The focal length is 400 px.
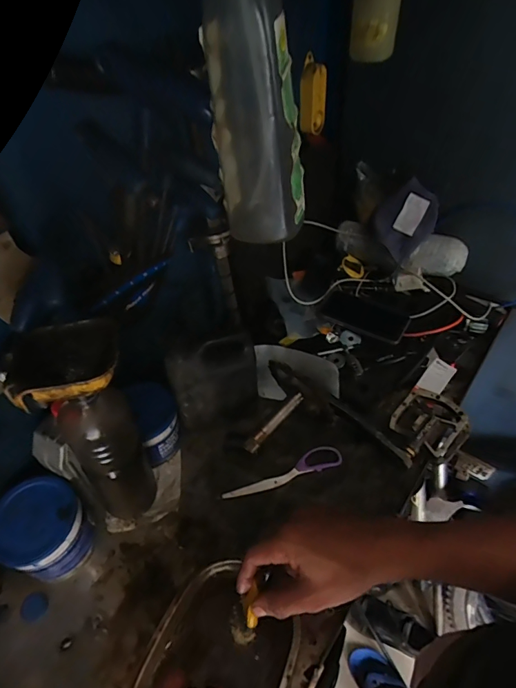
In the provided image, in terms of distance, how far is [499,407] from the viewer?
95.0cm

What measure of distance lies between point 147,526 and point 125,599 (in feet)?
0.298

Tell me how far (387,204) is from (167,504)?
2.253 ft

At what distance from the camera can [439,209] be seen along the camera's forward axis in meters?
0.765

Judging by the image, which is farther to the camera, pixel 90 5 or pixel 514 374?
pixel 514 374

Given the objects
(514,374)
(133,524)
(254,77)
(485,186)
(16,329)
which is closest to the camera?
(254,77)

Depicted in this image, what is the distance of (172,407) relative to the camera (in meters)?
0.630

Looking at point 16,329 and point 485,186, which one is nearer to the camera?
point 16,329

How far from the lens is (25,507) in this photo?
508mm

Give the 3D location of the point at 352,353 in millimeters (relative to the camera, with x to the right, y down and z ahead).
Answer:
(164, 17, 700)

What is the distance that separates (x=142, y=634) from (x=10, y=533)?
0.201 m

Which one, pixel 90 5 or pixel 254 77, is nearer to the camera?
pixel 254 77

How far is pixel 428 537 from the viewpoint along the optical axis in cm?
36.3

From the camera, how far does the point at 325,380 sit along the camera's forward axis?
660 mm

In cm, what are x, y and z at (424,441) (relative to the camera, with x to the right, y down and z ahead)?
(24.9, 14.6, 60.6)

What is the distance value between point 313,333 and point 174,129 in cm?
42.8

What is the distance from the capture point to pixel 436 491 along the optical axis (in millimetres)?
1052

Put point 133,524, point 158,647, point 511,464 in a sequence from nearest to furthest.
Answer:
point 158,647, point 133,524, point 511,464

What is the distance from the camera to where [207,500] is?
594 millimetres

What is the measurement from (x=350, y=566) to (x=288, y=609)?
0.231ft

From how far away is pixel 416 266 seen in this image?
2.572 feet

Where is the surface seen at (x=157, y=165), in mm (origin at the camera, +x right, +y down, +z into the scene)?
(-104, -185, 420)

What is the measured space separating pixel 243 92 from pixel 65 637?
61.3 cm
